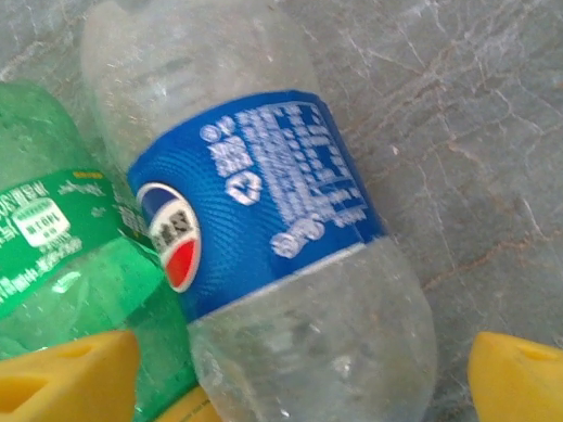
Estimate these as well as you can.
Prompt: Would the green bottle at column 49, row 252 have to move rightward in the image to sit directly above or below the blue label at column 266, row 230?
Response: Yes

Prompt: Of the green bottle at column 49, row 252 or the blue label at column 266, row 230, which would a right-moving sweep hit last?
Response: The blue label

